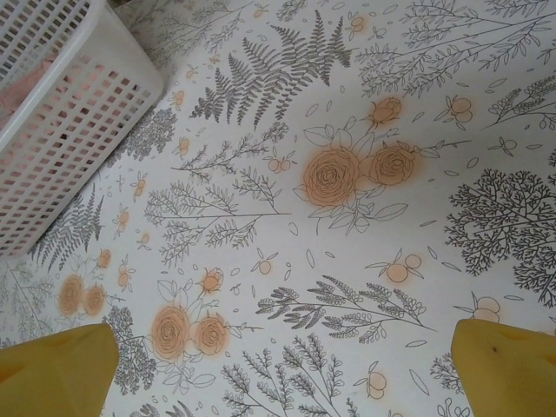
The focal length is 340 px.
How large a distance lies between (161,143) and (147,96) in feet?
0.16

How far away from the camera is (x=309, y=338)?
0.21 meters

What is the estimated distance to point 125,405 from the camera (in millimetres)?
266

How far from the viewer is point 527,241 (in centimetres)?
16.8

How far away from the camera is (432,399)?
0.556 ft

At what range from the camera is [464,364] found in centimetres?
8.9

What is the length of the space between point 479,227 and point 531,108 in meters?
0.07

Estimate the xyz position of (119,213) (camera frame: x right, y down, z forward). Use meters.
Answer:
(-0.160, 0.005, 0.335)

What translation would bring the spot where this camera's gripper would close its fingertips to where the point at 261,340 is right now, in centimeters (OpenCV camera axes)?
(-1.4, 5.2, 13.1)

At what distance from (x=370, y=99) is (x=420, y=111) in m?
0.04

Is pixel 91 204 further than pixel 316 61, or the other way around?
pixel 91 204

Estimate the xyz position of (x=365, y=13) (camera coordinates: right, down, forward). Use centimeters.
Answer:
(6.4, -14.7, 25.4)

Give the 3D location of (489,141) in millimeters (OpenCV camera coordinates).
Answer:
(117, -38, 188)

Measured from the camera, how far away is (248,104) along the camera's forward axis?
11.34 inches

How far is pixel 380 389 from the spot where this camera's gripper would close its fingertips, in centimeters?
12.1

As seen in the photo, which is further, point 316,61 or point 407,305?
point 316,61

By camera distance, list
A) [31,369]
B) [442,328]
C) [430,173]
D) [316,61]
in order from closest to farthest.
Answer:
[31,369] < [442,328] < [430,173] < [316,61]

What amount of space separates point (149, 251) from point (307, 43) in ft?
0.73

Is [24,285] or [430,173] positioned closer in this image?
[430,173]

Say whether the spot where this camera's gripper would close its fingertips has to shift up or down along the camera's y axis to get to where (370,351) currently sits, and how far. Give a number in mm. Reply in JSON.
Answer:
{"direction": "down", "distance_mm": 45}

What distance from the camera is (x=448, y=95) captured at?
207mm

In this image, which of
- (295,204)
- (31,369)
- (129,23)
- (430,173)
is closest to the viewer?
(31,369)

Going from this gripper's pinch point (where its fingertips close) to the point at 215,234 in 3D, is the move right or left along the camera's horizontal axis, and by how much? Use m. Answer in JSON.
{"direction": "left", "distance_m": 0.053}

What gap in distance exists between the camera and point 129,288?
299 mm

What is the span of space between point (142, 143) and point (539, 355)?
35.3 centimetres

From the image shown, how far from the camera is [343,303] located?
0.20 m

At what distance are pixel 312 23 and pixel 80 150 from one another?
251 mm
